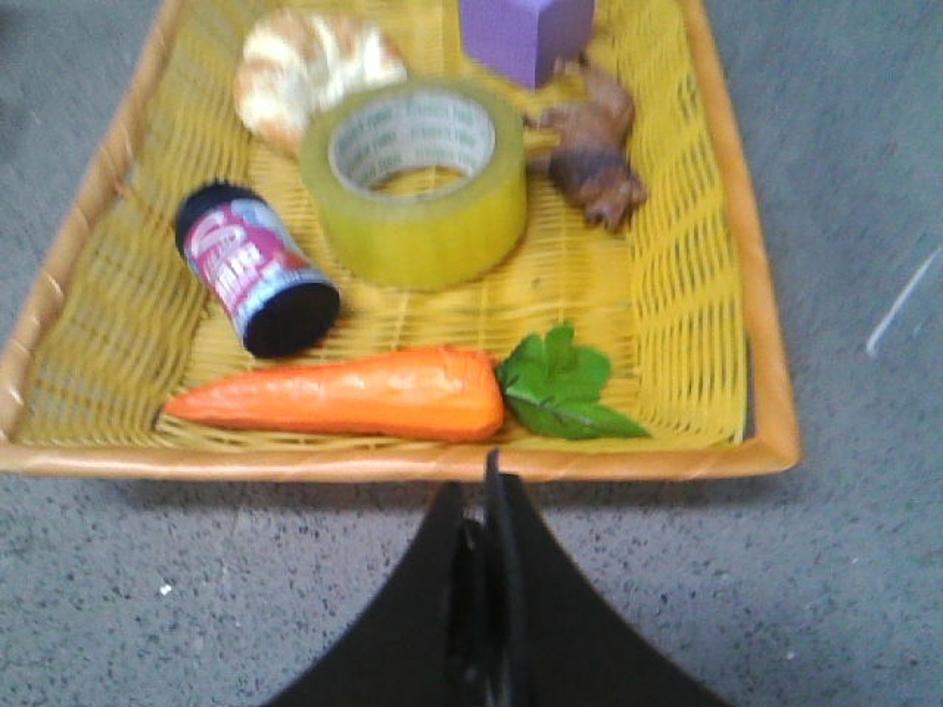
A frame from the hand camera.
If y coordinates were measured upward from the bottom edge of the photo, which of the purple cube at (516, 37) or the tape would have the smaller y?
The tape.
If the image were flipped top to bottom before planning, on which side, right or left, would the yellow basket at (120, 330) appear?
Left.
